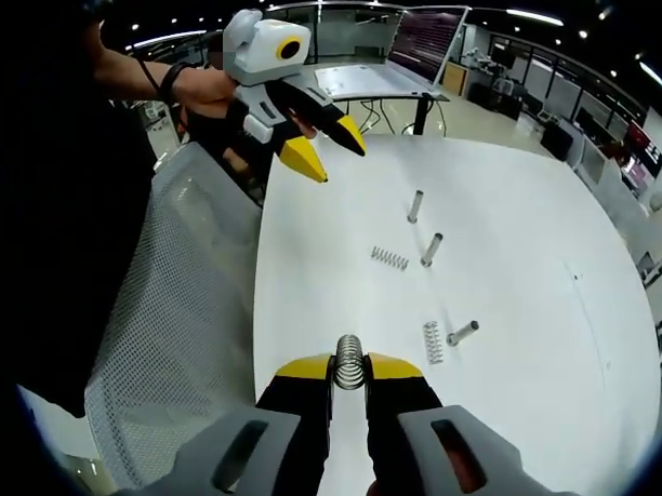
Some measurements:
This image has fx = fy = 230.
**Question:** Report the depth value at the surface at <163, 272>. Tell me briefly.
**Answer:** The depth at the surface at <163, 272> is 0.213 m.

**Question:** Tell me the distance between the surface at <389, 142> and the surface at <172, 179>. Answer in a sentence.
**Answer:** The surface at <389, 142> and the surface at <172, 179> are 0.479 m apart.

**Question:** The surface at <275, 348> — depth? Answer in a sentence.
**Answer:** Relative to the camera, the surface at <275, 348> sits at a depth of 0.243 m.

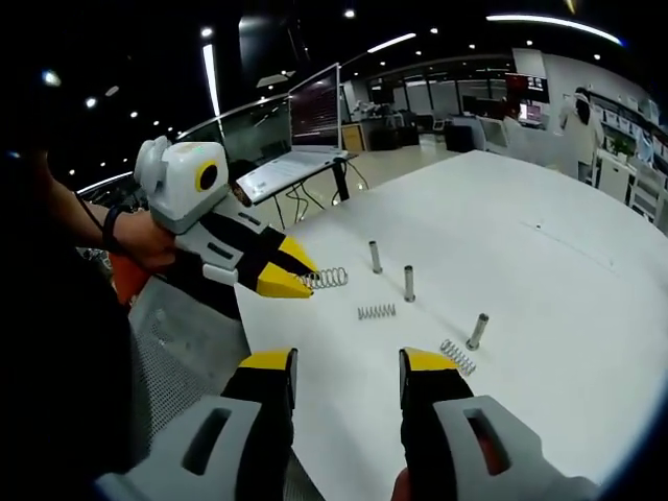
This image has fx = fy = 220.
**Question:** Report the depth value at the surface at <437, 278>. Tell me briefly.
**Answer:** The depth at the surface at <437, 278> is 0.322 m.

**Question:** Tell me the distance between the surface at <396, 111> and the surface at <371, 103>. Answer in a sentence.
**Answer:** The surface at <396, 111> and the surface at <371, 103> are 0.654 m apart.

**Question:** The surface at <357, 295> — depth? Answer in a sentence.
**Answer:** Relative to the camera, the surface at <357, 295> sits at a depth of 0.335 m.

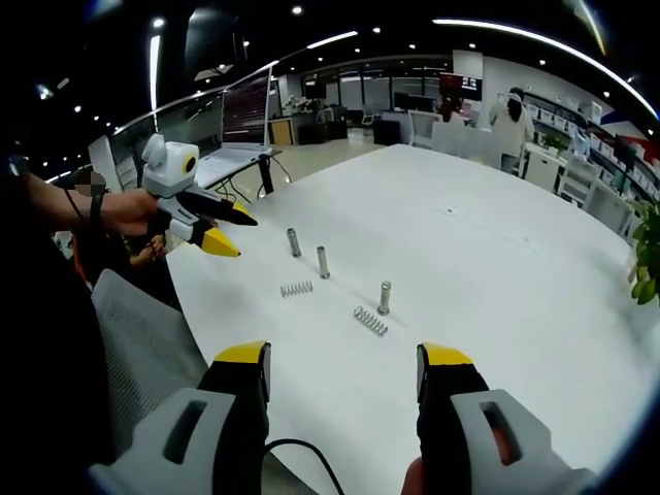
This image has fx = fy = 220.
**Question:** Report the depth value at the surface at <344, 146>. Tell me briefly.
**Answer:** The depth at the surface at <344, 146> is 4.203 m.

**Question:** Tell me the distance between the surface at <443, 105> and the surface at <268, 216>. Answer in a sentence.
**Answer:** The surface at <443, 105> and the surface at <268, 216> are 2.382 m apart.

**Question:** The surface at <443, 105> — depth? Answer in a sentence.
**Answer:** Relative to the camera, the surface at <443, 105> sits at a depth of 1.798 m.

